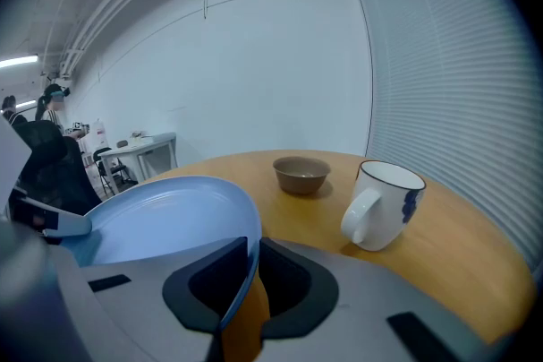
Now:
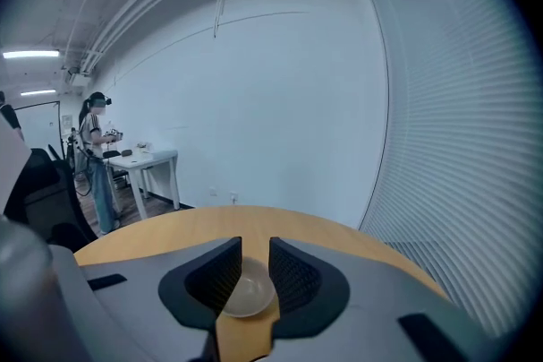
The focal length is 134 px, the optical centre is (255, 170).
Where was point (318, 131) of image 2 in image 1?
[311, 97]
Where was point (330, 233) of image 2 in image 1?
[342, 158]
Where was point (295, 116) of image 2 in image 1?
[289, 85]
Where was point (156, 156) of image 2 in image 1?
[156, 139]
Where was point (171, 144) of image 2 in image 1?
[168, 127]
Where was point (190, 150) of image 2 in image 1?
[188, 129]
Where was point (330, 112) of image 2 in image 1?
[320, 80]
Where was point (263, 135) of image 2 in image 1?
[261, 106]
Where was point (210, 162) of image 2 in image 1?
[211, 138]
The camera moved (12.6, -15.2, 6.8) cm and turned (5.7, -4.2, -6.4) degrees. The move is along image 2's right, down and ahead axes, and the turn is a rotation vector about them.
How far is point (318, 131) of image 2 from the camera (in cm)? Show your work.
In image 1: (311, 97)
Lens distortion: too large to triangulate
Depth ~ 94.5 cm
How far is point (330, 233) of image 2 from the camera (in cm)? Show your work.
In image 1: (342, 158)
Lens distortion: too large to triangulate
Depth ~ 35.0 cm
